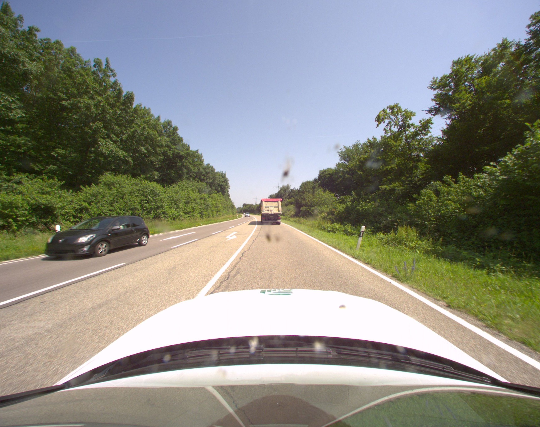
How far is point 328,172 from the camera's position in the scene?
193 feet

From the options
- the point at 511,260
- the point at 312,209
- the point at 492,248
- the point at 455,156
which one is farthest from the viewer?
the point at 312,209

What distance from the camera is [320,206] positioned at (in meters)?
35.7

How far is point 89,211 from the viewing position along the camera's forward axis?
596 inches

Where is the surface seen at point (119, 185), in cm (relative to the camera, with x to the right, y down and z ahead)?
(-1424, -246, 1867)

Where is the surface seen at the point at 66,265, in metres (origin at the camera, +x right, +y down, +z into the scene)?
(-6.22, 1.58, 6.05)

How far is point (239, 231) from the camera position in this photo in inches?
684

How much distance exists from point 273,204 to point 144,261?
19.5m

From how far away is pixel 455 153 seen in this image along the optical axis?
42.2ft

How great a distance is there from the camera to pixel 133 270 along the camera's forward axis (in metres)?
5.47

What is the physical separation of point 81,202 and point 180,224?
9.13 meters

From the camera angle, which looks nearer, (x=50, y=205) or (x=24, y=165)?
(x=50, y=205)

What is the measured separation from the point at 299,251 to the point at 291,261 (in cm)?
179

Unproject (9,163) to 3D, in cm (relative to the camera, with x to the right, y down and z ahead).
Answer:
(-2674, -485, 2043)

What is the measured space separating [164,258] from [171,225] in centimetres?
1716

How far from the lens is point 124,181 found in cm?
2113

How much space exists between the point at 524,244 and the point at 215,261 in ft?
32.3

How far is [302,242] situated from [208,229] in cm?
1120

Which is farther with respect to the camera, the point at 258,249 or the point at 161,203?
the point at 161,203

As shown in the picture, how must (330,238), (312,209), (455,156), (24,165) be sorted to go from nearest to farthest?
(330,238) < (455,156) < (24,165) < (312,209)

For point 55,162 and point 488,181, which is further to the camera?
point 55,162

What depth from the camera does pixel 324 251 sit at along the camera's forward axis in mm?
7854

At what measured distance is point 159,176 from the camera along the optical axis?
129 feet
